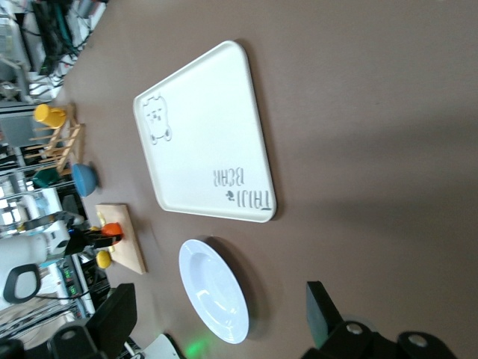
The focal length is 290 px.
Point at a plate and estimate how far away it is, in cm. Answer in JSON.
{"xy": [214, 301], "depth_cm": 62.1}
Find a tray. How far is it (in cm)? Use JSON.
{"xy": [205, 142], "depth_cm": 51.2}
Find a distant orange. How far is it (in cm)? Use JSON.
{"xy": [112, 230], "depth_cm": 97.9}
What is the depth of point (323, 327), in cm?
11.6
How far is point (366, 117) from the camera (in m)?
0.296
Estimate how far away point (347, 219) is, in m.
0.343
